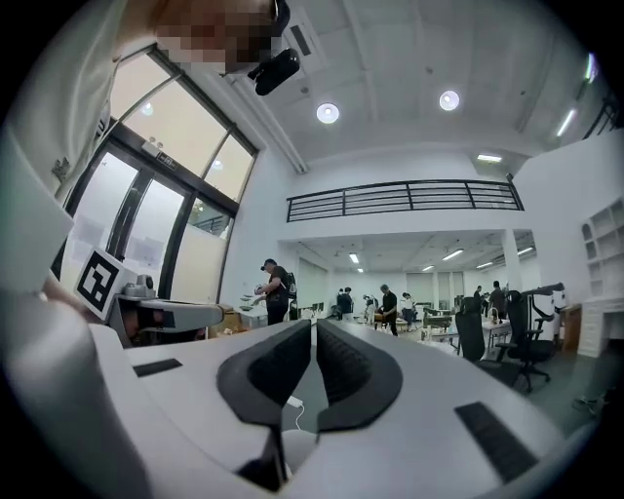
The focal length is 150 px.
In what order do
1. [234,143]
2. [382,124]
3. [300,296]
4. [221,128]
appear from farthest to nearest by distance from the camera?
[300,296] > [382,124] > [234,143] > [221,128]

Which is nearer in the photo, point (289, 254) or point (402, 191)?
point (402, 191)

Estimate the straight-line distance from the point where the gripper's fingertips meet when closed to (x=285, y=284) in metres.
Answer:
2.191

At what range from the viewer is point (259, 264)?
323.8 cm

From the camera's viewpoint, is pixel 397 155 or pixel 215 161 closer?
pixel 215 161

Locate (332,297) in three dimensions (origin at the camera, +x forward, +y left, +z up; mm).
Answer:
(7522, -995, -2603)

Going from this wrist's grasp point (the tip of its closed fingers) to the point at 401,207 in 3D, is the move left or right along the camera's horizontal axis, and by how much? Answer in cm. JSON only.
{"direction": "right", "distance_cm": 199.8}

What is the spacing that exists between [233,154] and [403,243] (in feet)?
16.004

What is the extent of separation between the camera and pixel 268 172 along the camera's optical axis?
3543mm

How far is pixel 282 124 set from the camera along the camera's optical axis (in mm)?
3374

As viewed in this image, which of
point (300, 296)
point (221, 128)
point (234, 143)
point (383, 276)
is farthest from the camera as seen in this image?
point (383, 276)

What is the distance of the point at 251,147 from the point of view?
3329 millimetres

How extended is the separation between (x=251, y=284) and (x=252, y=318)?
3.137 feet

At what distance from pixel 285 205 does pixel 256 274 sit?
2.173 meters

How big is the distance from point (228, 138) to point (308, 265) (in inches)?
195.85

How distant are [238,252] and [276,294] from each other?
4.149ft

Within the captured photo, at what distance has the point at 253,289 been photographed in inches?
119.20

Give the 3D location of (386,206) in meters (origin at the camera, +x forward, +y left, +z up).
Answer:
(3.157, -1.686, 0.990)

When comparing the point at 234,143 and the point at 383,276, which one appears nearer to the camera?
the point at 234,143

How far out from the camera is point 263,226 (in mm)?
3394

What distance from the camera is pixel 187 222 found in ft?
6.677

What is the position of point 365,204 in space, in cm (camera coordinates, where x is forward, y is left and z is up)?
(337.5, -123.3, 107.6)

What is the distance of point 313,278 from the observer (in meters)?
6.289

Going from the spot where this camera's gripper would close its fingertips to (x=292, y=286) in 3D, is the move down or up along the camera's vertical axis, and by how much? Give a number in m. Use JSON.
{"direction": "down", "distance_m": 0.547}

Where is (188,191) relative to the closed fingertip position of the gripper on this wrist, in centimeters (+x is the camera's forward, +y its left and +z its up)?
(187.3, 214.3, 103.3)

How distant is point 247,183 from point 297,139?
210.0 cm

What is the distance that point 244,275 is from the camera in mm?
2826
